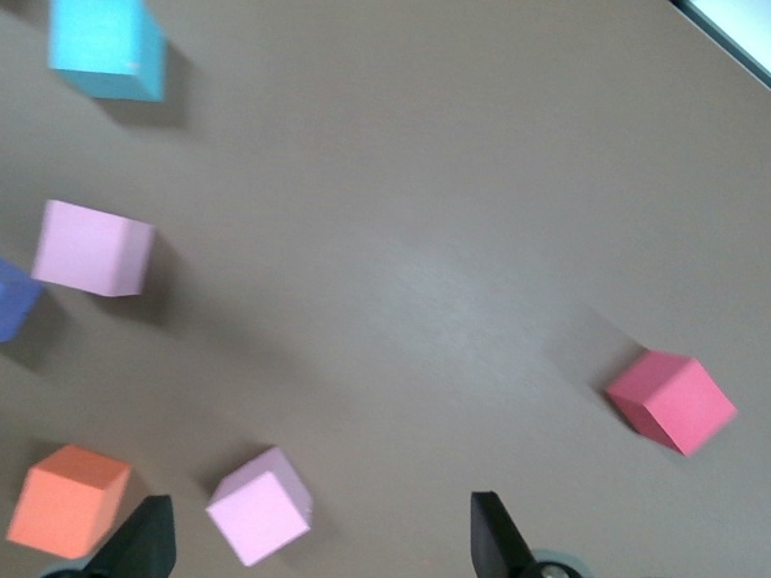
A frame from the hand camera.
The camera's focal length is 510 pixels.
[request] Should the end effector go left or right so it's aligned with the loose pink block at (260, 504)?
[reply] I'm going with left.
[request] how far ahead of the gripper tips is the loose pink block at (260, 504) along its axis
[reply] 8.9 in or so.
